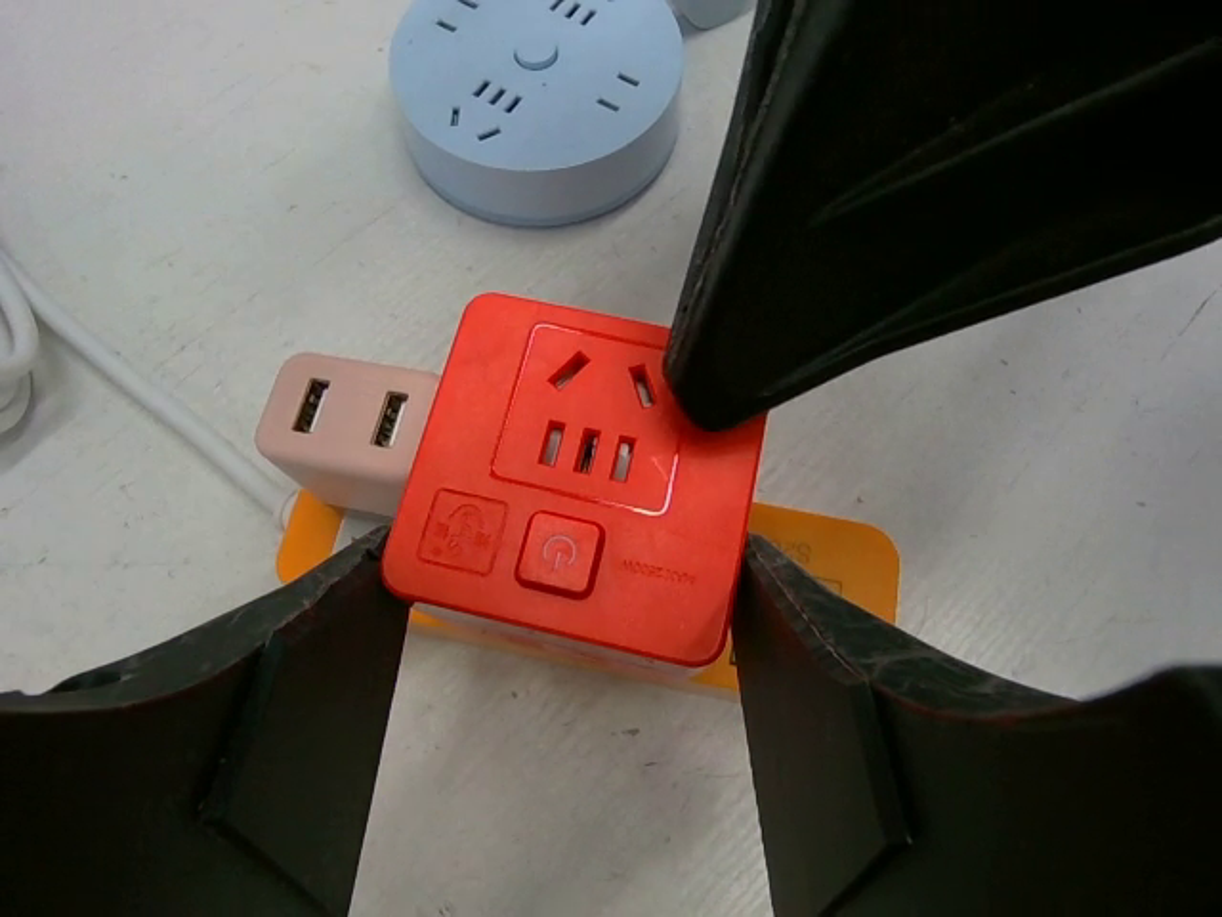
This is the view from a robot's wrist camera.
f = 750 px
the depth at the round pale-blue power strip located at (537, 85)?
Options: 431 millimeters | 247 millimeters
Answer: 247 millimeters
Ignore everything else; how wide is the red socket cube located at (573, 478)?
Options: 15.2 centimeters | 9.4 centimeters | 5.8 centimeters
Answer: 5.8 centimeters
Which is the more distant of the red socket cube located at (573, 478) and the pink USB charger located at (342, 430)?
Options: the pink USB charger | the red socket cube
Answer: the pink USB charger
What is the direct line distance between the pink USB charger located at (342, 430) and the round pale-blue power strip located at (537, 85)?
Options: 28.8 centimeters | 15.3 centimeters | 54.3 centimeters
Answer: 15.3 centimeters
